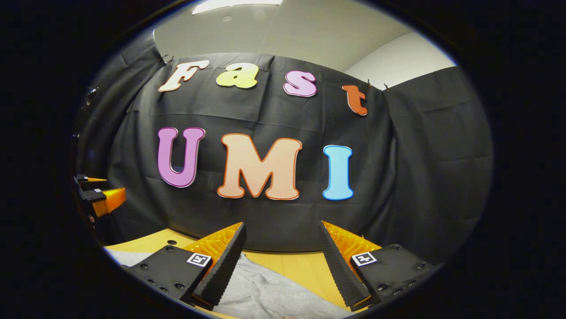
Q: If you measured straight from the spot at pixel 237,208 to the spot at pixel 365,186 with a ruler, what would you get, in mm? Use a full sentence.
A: The spot at pixel 365,186 lies at a distance from the spot at pixel 237,208 of about 672 millimetres.
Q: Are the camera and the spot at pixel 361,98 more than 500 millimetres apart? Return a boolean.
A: True
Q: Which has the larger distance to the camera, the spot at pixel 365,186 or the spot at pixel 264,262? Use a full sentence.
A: Of the spot at pixel 365,186 and the spot at pixel 264,262, the more distant from the viewpoint is the spot at pixel 365,186.
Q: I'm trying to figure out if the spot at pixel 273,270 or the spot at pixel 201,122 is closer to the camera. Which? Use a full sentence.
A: Depth-wise, of the spot at pixel 273,270 and the spot at pixel 201,122, the nearer is the spot at pixel 273,270.
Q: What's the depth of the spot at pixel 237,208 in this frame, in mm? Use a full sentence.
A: Relative to the camera, the spot at pixel 237,208 sits at a depth of 586 millimetres.
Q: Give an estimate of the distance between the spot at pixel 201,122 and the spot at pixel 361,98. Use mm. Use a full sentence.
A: The straight-line distance between the spot at pixel 201,122 and the spot at pixel 361,98 is 1053 millimetres.
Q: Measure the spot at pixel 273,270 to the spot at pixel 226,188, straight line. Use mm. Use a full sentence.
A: From the spot at pixel 273,270 to the spot at pixel 226,188 it is 455 millimetres.
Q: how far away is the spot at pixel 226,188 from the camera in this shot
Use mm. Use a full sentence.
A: Seen from the camera, the spot at pixel 226,188 lies at a depth of 581 millimetres.
